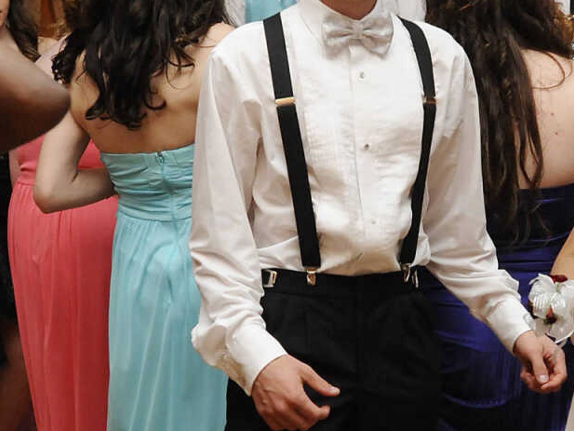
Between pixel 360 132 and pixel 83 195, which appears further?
pixel 83 195

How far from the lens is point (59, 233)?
3182 millimetres

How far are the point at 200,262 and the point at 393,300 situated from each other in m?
0.33

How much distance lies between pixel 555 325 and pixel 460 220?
14.5 inches

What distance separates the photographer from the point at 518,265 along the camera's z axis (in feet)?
8.75

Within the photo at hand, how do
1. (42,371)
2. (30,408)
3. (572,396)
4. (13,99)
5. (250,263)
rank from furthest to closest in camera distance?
1. (30,408)
2. (42,371)
3. (572,396)
4. (250,263)
5. (13,99)

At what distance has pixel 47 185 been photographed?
276 centimetres

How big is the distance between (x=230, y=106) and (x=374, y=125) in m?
0.24

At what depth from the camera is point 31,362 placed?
3417 mm

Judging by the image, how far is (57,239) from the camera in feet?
10.5

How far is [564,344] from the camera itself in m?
2.77

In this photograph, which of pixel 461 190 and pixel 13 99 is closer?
pixel 13 99

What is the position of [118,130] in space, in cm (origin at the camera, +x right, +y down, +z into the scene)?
(-37, -19, 263)

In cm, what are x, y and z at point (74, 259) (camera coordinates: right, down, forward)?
(-55, 11, 314)

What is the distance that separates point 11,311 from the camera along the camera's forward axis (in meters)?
3.85

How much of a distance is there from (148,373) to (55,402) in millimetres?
586

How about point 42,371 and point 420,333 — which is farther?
point 42,371

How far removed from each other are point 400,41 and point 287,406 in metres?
0.67

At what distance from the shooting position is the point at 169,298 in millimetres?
2677

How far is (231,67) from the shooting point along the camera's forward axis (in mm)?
1906

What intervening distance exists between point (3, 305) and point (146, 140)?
4.64ft

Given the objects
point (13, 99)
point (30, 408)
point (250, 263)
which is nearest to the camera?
point (13, 99)

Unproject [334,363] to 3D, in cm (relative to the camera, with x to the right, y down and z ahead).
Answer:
(8, 24, 192)
